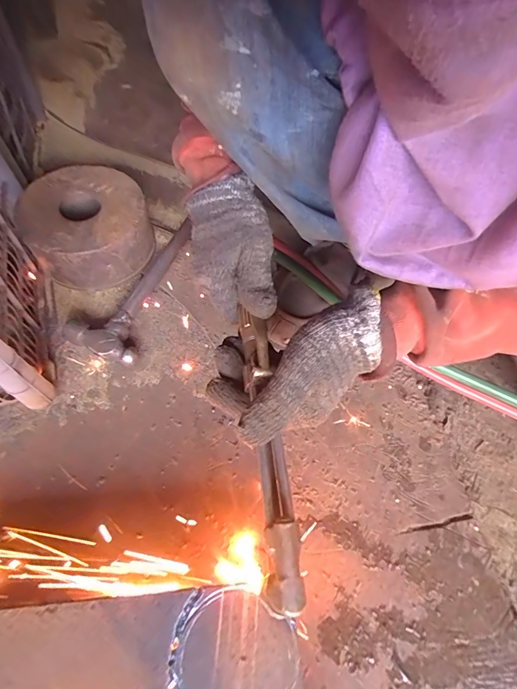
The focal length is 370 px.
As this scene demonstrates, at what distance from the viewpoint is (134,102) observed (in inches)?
27.37

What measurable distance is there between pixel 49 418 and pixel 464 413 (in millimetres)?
516

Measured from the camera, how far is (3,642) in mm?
278

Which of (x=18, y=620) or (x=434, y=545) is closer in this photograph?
(x=18, y=620)

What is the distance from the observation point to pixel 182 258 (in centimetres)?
55.0

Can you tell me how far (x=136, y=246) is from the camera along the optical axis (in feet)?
1.623

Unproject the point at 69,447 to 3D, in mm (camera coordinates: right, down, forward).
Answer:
(-217, 119, 424)

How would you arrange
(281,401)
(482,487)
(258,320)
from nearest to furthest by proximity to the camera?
1. (281,401)
2. (258,320)
3. (482,487)

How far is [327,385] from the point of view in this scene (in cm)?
27.3

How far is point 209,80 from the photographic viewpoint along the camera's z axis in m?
0.194

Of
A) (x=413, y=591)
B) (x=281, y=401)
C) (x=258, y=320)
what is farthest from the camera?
(x=413, y=591)

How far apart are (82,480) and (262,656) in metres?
0.245

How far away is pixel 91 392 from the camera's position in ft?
1.486

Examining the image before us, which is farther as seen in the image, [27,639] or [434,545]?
[434,545]

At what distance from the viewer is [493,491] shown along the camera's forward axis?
1.453 ft

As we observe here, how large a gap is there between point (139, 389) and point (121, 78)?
653mm

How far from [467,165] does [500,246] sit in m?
0.047

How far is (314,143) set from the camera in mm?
247

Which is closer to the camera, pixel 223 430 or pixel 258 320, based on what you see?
pixel 258 320

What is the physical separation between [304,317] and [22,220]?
1.242ft

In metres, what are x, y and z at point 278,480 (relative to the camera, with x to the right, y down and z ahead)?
(0.014, 0.100, 0.273)

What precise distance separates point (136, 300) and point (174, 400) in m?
0.147

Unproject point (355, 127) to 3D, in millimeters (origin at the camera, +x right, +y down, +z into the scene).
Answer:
(51, -115, 194)
